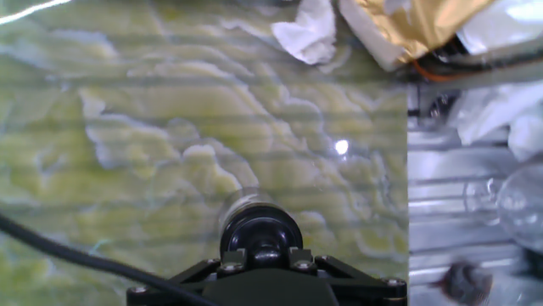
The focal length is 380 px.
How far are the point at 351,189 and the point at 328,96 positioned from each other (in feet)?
0.34

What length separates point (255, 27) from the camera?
0.39 metres

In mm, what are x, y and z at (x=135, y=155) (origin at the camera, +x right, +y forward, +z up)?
(-138, 381, -5)

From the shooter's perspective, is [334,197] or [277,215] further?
[334,197]

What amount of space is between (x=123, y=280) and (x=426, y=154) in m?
0.35

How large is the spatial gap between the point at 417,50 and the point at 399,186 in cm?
15.1

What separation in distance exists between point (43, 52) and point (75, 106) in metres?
0.06

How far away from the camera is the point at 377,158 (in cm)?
42.2

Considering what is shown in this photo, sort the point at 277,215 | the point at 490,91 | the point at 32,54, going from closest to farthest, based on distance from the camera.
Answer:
the point at 277,215, the point at 32,54, the point at 490,91

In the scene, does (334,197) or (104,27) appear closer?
(104,27)

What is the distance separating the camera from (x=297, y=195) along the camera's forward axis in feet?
1.34

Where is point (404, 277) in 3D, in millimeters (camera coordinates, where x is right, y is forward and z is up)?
(147, 435, -144)

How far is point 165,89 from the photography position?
382 mm

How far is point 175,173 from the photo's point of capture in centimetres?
38.8

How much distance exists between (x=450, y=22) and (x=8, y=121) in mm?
421

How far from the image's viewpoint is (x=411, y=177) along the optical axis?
430 mm

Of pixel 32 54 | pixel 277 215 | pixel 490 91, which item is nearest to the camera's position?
pixel 277 215

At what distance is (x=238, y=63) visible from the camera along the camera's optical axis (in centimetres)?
39.2

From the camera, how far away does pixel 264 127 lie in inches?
15.74

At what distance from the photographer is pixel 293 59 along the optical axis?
0.40 metres

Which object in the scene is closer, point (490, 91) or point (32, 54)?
point (32, 54)

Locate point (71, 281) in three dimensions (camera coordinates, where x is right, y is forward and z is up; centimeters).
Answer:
(-19.9, 37.8, -12.9)

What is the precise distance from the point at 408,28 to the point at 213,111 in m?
0.20
